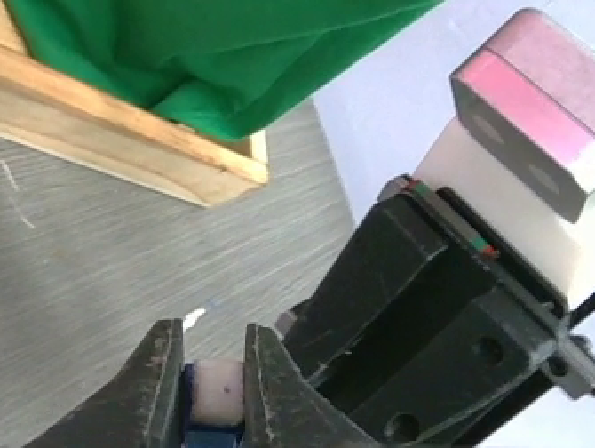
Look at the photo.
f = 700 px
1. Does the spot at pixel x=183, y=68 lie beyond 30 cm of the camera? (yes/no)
Yes
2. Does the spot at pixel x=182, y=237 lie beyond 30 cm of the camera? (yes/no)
Yes
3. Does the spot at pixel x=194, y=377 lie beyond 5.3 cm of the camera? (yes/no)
Yes
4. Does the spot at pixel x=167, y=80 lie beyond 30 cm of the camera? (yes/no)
Yes
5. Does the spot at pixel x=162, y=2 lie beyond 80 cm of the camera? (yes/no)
No
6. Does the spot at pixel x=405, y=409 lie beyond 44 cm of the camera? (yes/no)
No
